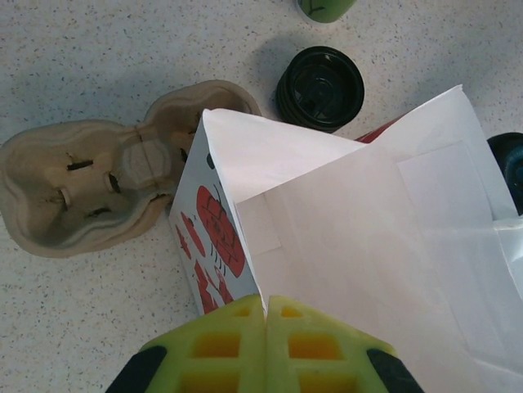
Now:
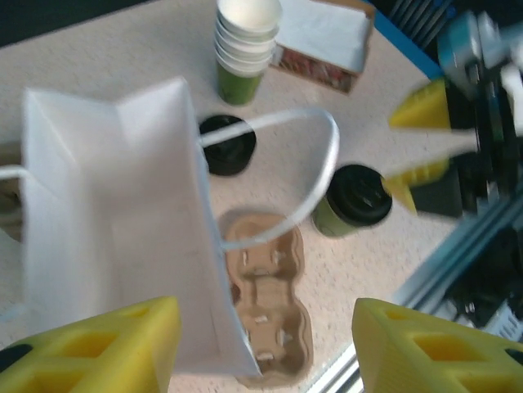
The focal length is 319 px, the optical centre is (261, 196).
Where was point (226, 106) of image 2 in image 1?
[309, 21]
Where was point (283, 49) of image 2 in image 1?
out of view
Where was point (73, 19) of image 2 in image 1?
out of view
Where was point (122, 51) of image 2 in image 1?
out of view
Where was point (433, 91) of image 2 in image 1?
out of view
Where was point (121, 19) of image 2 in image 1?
out of view
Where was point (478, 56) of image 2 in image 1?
moved
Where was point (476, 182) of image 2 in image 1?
out of view
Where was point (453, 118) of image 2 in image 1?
out of view
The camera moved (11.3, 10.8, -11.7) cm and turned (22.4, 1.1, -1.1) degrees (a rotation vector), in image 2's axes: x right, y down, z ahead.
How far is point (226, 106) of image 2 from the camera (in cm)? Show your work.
Match in image 1: (309, 21)
Lens distortion: small
Without the rotation = (309, 21) rotated by (-22.4, -1.1, 1.1) degrees = (299, 161)
Parallax in x = 299 - 226 = 73 px
Pixels from centre = 299 - 261 = 38 px
Depth = (focal length · move right - pixels from centre · move ahead) / parallax = (319 · 11.3 - 38 · (-11.7)) / 73 = (3604.7 - (-444.6)) / 73 = 4049.3 / 73 = 55.5 cm
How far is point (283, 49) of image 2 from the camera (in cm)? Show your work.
Match in image 1: out of view, so can't triangulate
Depth by eye ≈ 57.4 cm
